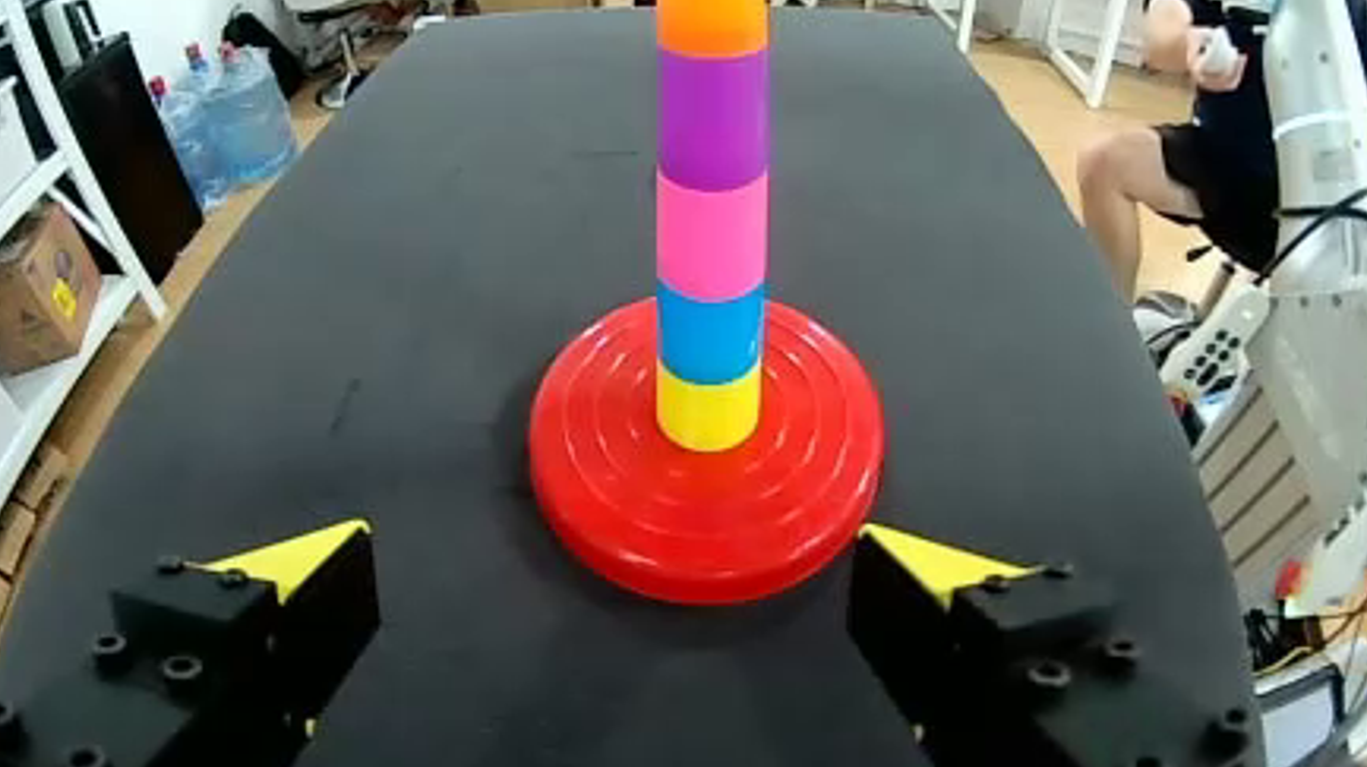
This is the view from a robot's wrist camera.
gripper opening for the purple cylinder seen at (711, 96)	3.2 cm
